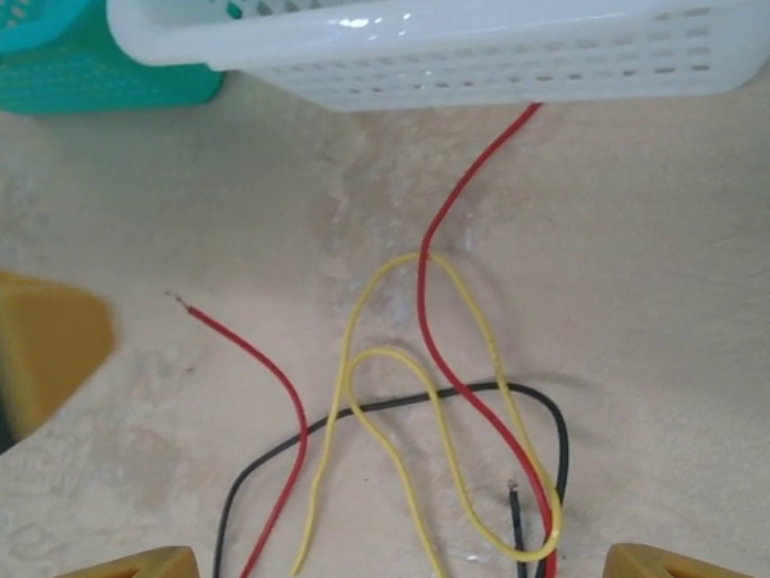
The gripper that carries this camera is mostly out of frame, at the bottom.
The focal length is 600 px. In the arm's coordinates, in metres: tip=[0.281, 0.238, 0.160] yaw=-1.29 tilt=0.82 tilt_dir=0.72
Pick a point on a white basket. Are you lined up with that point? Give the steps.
White basket: pixel (342, 49)
Spot straight below the gripper: (551, 541)
Error right in the picture ≈ -0.038 m
Error up in the picture ≈ 0.144 m
Picture right, in the arm's axes = (cos(yaw), sin(yaw)) = (cos(-1.29), sin(-1.29)) = (0.277, -0.961)
Picture up, in the arm's axes = (-sin(yaw), cos(yaw)) = (0.961, 0.277)
Move = error right * picture right + error up * picture up = -0.038 * (0.277, -0.961) + 0.144 * (0.961, 0.277) = (0.128, 0.076) m
Target = tip + move = (0.281, 0.238) + (0.128, 0.076) = (0.409, 0.314) m
Length of the move = sqrt(0.128^2 + 0.076^2) = 0.149 m
Lined up (within 0.02 m)? 0.149 >= 0.02, so no
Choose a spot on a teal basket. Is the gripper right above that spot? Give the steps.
Teal basket: pixel (17, 52)
Spot straight below the gripper: (551, 541)
Error right in the picture ≈ -0.198 m
Error up in the picture ≈ 0.200 m
Picture right, in the arm's axes = (cos(yaw), sin(yaw)) = (cos(-1.29), sin(-1.29)) = (0.277, -0.961)
Picture up, in the arm's axes = (-sin(yaw), cos(yaw)) = (0.961, 0.277)
Move = error right * picture right + error up * picture up = -0.198 * (0.277, -0.961) + 0.200 * (0.961, 0.277) = (0.137, 0.246) m
Target = tip + move = (0.281, 0.238) + (0.137, 0.246) = (0.418, 0.484) m
Length of the move = sqrt(0.137^2 + 0.246^2) = 0.282 m
Lined up (within 0.02 m)? 0.282 >= 0.02, so no
